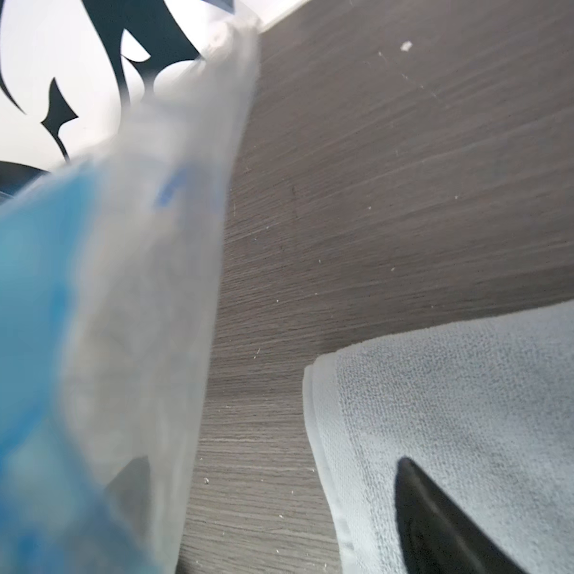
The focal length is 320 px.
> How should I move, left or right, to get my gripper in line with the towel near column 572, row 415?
Right.
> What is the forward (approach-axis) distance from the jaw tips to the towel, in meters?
0.033 m.
